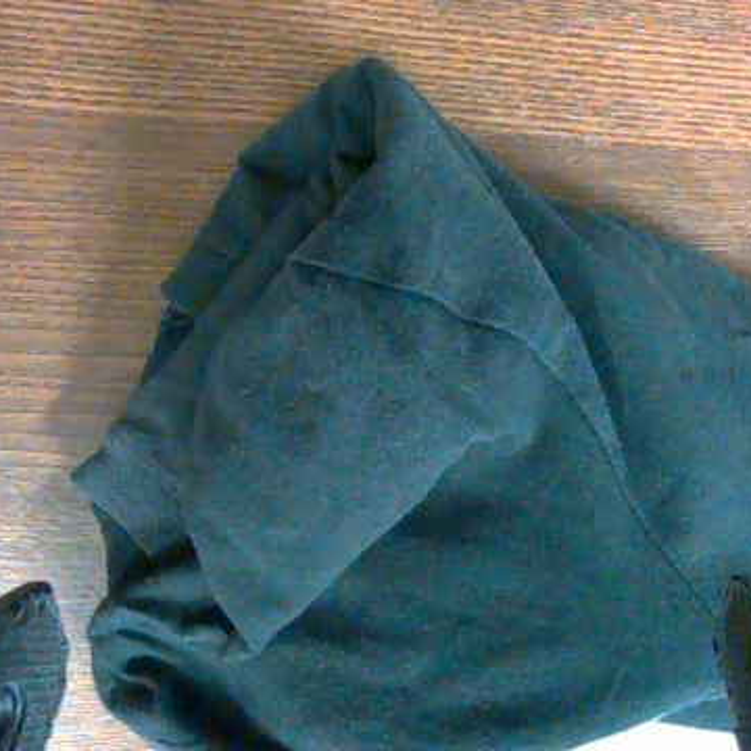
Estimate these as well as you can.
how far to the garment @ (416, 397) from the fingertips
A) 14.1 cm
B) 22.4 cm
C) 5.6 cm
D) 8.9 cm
D) 8.9 cm
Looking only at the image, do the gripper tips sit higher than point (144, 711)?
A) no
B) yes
B) yes
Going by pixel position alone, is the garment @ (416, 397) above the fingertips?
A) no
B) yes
B) yes
